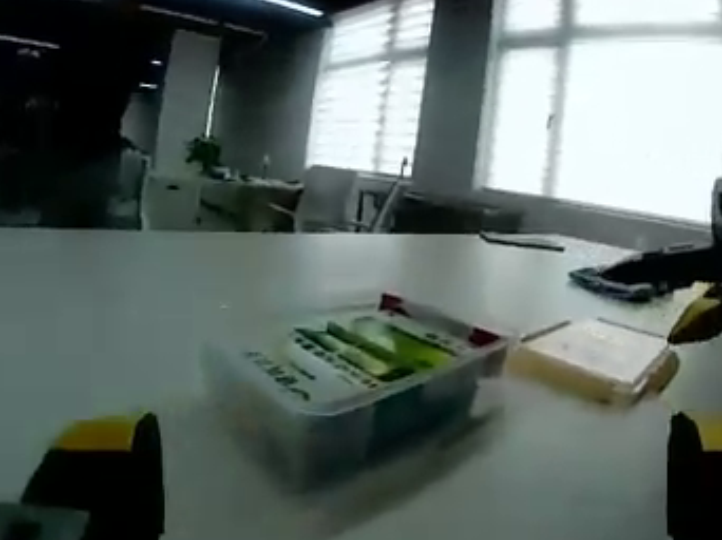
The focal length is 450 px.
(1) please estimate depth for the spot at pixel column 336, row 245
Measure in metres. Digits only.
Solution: 1.149
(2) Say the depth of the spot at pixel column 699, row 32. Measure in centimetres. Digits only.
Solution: 167.9
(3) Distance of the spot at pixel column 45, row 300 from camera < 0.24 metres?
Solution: No
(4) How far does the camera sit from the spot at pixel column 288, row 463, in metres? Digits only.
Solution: 0.271
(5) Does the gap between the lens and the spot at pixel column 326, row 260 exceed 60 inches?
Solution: No
